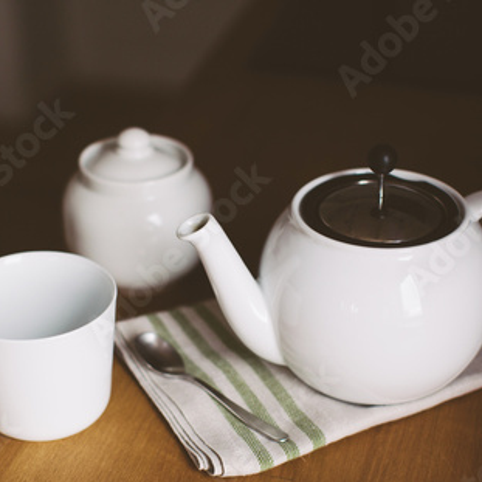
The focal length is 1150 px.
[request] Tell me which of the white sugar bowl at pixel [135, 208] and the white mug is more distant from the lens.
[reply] the white sugar bowl
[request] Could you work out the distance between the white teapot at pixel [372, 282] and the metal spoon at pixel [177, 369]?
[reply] 150 millimetres
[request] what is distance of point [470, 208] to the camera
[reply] 664 millimetres
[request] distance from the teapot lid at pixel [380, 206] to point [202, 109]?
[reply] 400 millimetres
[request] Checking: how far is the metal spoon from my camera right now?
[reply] 716 millimetres
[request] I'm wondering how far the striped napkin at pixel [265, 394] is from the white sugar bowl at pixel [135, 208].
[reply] 155 millimetres
